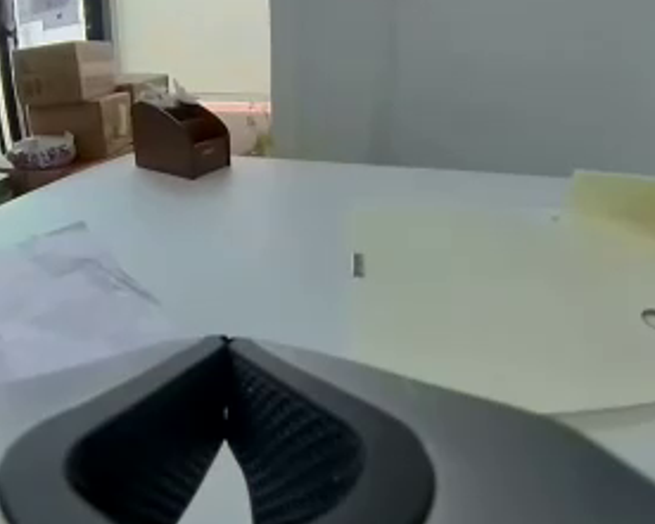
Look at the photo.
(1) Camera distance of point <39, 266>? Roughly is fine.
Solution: Roughly 290 millimetres from the viewpoint.
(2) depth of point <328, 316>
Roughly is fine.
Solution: Estimated at 286 millimetres.
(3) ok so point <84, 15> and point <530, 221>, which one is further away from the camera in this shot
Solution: Point <84, 15> is the more distant one.
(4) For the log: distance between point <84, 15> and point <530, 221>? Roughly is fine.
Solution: Just about 1908 millimetres.
